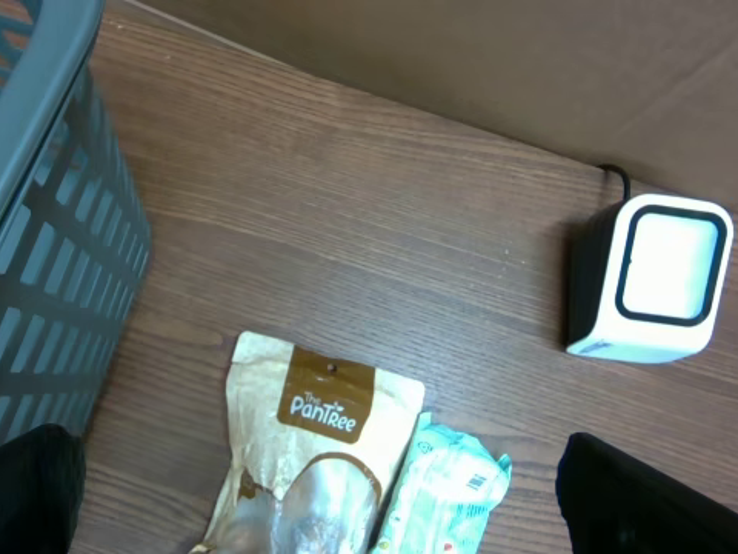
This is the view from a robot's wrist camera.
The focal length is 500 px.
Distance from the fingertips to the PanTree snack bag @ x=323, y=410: 280 mm.
